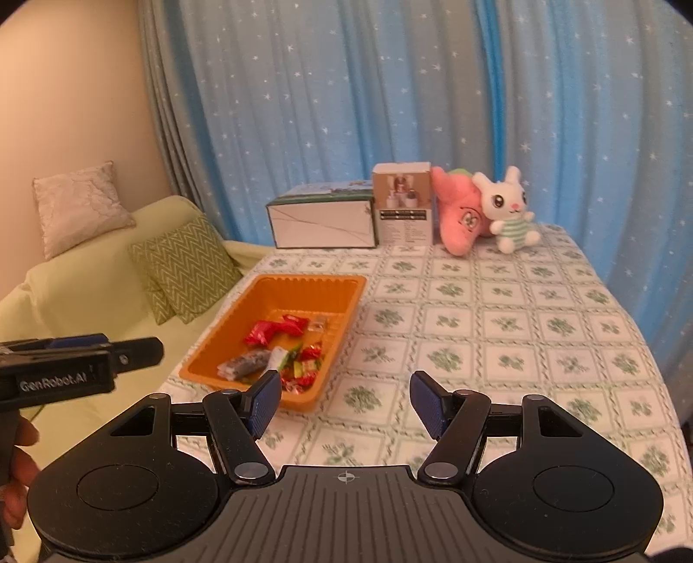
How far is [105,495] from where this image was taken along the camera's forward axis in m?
0.039

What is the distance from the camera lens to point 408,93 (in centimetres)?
80.8

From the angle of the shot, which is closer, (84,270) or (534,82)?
(534,82)

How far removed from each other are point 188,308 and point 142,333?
0.248 metres

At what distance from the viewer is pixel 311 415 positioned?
404mm

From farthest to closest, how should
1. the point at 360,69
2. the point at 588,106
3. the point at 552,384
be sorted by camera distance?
the point at 360,69 > the point at 588,106 > the point at 552,384

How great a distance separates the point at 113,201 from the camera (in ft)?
3.653

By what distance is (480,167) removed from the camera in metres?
0.777

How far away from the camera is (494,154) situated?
75.4cm

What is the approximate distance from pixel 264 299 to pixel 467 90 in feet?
2.359

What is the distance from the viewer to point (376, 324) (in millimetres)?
542

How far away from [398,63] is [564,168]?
564 millimetres

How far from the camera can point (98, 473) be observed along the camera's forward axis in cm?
4.4

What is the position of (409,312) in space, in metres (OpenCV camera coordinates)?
(0.111, 0.022, 0.551)

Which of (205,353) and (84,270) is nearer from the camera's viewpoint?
(205,353)

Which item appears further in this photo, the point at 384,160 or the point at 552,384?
the point at 384,160

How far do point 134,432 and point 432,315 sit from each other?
51.0 centimetres

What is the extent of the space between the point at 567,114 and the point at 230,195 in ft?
4.614

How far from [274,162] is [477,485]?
4.363ft

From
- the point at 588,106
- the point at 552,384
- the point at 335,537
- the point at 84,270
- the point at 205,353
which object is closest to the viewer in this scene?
the point at 335,537

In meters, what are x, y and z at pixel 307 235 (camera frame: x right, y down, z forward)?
(-0.096, -0.162, 0.803)

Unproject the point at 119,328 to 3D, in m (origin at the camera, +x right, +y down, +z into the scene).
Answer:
(-0.984, 0.128, 1.160)

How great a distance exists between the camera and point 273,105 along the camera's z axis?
104.5cm
